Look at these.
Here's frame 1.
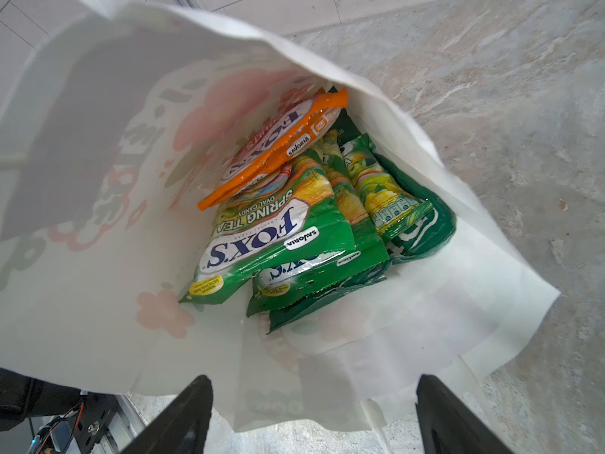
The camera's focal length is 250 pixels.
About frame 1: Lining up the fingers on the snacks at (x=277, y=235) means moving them 2.2 cm left and 1.4 cm up.
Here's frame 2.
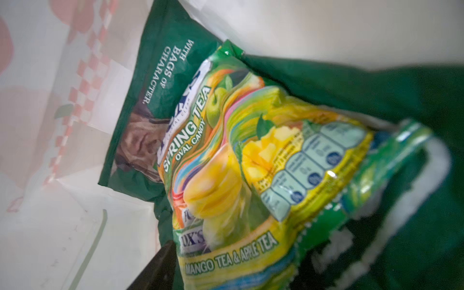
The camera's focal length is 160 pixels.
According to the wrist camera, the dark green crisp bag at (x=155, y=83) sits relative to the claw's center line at 7.8 cm up.
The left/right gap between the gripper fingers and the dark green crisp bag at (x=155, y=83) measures 5.2 cm left.
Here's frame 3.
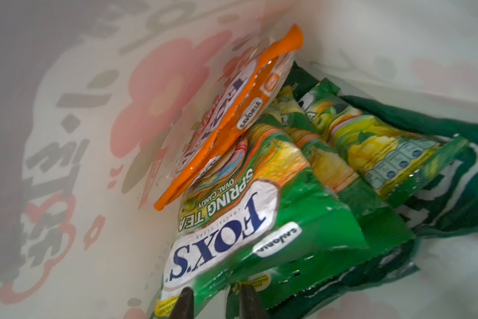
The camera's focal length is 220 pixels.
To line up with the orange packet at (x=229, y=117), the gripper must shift right.
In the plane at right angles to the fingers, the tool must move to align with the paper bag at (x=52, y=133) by 6.5 cm left and 6.2 cm up.
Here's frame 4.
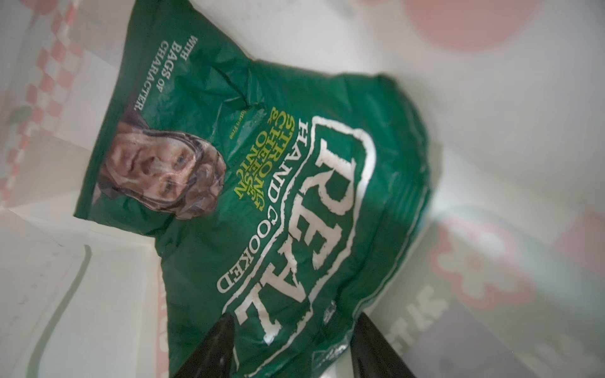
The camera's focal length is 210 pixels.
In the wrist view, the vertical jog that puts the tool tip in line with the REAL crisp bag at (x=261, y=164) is 5.0 cm up.
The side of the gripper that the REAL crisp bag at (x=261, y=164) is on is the left.
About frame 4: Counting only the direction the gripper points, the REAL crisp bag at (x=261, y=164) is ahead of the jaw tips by 6.2 cm.
